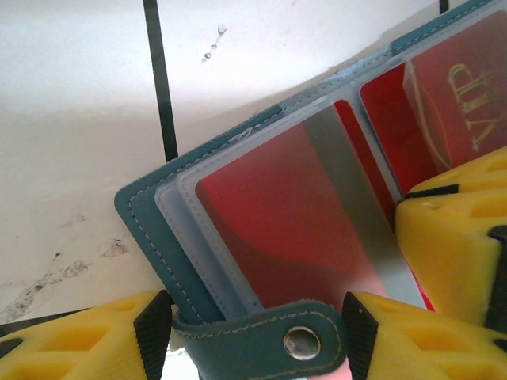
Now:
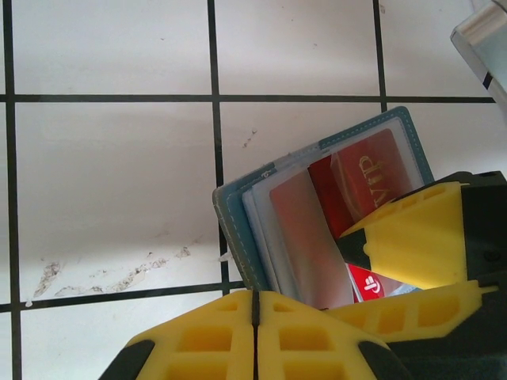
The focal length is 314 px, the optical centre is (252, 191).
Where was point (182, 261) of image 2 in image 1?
[115, 263]
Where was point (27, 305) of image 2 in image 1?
out of view
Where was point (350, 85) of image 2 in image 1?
out of view
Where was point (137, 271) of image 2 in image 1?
[38, 287]
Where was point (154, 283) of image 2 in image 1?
[71, 302]
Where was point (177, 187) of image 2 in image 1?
[90, 138]
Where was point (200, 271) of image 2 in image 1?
[148, 277]
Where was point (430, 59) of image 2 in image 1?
out of view
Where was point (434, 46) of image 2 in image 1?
out of view
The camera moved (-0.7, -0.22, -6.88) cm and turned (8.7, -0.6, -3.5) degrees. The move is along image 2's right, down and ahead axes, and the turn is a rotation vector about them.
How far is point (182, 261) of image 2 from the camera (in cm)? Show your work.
In image 1: (115, 263)
Lens distortion: small
Corrected for the turn = (115, 263) rotated by (-8.7, 0.6, 3.5) degrees = (107, 306)
Shift in x = 107 - 182 = -75 px
Pixels from centre = 107 - 252 = -145 px
Depth = (focal length * move right - pixels from centre * move ahead) / shift = (314 * (-0.7) - (-145) * (-6.88)) / (-75) = (-219.8 - 997.6) / (-75) = -1217.4 / (-75) = 16.2 cm
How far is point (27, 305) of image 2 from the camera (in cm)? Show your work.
In image 1: out of view, so can't triangulate
Estimated depth ~ 14.8 cm
